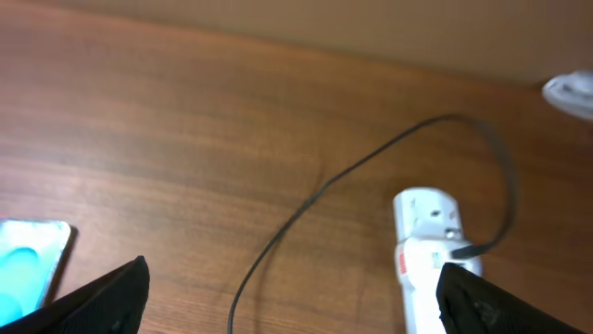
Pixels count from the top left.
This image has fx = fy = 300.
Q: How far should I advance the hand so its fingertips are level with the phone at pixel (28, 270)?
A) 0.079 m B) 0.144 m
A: B
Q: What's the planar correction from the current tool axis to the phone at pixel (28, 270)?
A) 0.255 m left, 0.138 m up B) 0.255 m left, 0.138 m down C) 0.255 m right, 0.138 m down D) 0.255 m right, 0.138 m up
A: B
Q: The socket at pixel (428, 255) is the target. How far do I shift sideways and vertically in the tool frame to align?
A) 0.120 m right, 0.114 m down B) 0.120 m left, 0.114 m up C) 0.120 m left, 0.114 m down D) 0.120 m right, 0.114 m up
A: A
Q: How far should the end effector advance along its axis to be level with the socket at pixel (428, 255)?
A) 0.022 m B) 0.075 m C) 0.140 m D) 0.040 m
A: C
